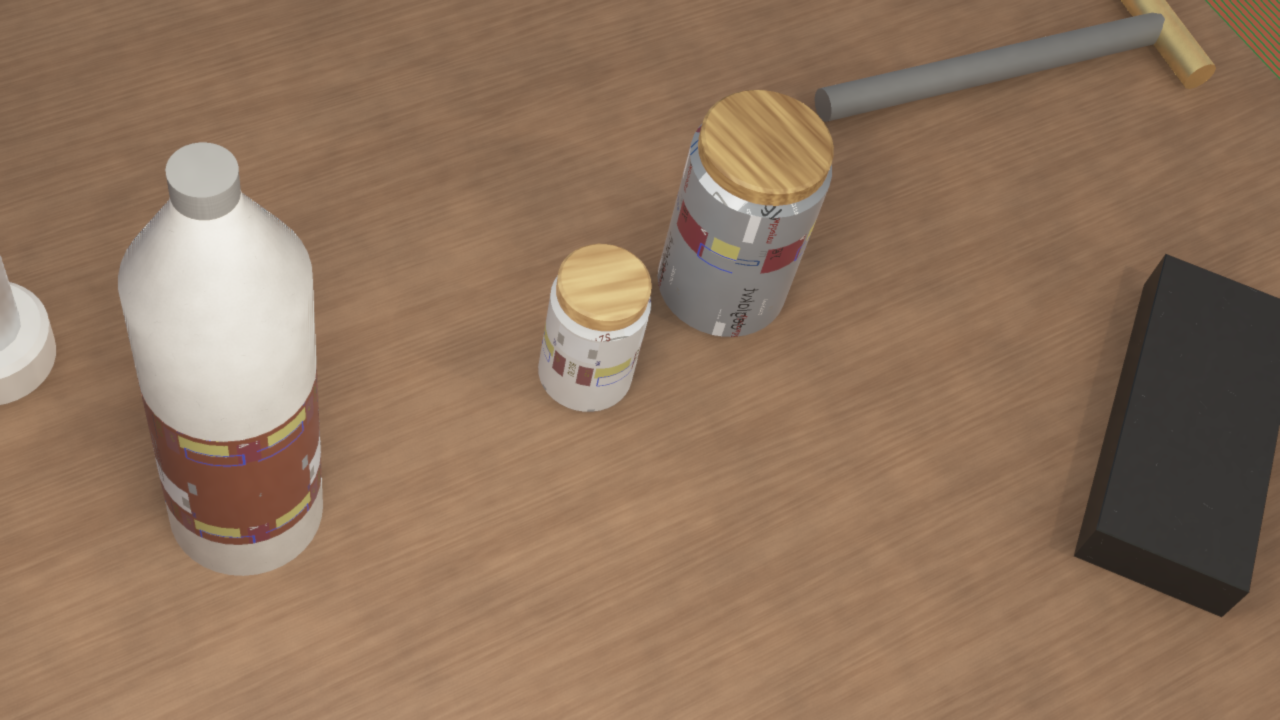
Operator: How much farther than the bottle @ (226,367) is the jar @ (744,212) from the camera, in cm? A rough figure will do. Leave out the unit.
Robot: 21
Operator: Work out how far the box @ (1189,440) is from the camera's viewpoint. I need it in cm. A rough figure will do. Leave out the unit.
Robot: 101
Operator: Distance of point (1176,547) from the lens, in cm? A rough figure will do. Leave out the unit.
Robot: 97
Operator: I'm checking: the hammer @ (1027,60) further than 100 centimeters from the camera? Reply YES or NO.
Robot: YES
